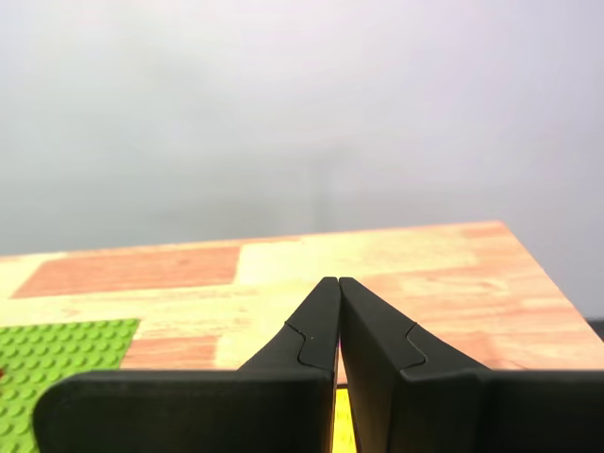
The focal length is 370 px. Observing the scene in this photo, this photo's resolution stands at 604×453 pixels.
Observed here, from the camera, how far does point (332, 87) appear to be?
35.73 inches

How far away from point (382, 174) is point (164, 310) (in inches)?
29.78

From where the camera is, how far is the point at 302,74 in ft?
2.922

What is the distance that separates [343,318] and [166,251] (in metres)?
0.479

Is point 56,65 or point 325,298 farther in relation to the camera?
point 56,65

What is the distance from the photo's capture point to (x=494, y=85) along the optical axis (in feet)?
2.953

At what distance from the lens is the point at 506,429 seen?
37mm

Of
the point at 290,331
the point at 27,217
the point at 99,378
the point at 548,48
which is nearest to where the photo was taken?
the point at 99,378

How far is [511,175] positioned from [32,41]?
4.096ft

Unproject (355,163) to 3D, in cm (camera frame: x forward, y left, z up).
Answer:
(102.0, -12.9, 17.2)

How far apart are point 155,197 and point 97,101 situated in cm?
28.8

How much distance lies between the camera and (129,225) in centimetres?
112.8

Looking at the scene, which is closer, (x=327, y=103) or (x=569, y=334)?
(x=569, y=334)

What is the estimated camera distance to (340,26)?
0.833m

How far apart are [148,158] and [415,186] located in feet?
2.441

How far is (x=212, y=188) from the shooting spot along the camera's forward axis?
1063 millimetres

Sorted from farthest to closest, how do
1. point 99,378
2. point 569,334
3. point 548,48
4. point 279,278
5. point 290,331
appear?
1. point 548,48
2. point 279,278
3. point 569,334
4. point 290,331
5. point 99,378

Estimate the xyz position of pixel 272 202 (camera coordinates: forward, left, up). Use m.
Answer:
(1.091, 0.105, 0.070)

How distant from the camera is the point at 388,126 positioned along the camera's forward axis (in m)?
0.962

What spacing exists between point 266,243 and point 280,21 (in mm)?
573

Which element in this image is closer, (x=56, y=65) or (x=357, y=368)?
(x=357, y=368)

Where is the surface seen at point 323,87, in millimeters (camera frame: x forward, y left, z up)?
(908, -36, 340)

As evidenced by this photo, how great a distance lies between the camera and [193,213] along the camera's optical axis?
1110 mm
